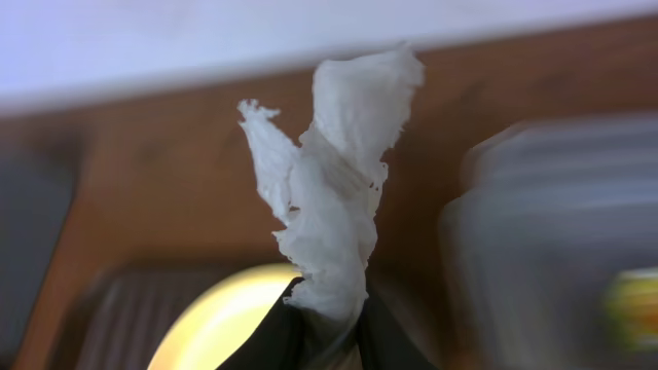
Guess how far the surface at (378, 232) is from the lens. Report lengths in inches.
11.2 inches
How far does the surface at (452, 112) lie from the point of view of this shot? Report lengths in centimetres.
33.2 centimetres
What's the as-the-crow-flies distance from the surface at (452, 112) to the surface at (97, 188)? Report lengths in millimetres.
376 millimetres
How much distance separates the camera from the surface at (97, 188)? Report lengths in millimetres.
349 millimetres
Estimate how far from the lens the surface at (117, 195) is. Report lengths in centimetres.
34.1 centimetres
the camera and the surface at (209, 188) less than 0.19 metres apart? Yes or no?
no
